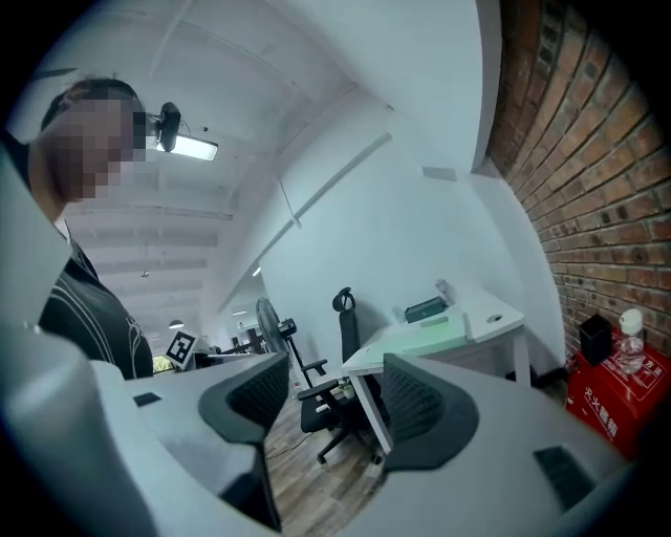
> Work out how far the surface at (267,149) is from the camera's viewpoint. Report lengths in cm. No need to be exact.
180 centimetres
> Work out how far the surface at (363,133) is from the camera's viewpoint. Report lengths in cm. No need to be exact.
115 centimetres
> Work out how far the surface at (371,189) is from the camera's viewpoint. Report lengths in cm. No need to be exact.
120 centimetres
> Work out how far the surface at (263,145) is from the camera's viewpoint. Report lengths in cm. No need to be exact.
172 centimetres
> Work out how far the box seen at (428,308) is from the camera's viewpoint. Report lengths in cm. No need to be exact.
88 centimetres
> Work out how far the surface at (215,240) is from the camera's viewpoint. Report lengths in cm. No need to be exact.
335 centimetres
